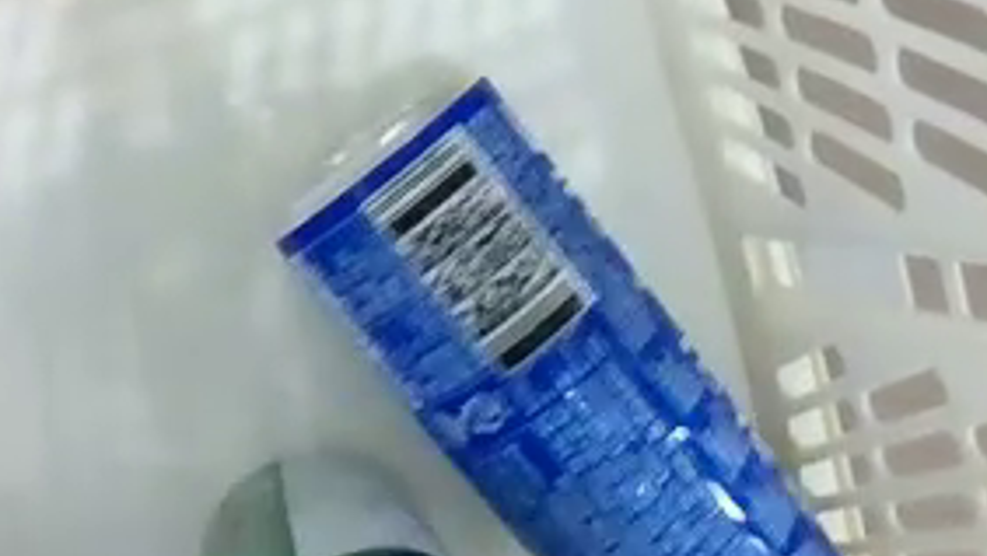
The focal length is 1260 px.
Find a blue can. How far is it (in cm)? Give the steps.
Position in the image: (551, 375)
Opposite edges: (485, 491), (680, 336)
Apparent size = sqrt((680 - 485)^2 + (491 - 336)^2) = 249 px
True size: about 4.8 cm
Distance = focal length * true size / apparent size = 1260 * 4.8 / 249 = 24.3 cm
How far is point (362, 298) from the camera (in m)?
0.227
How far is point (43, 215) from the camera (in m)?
0.254
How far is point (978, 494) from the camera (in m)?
0.201
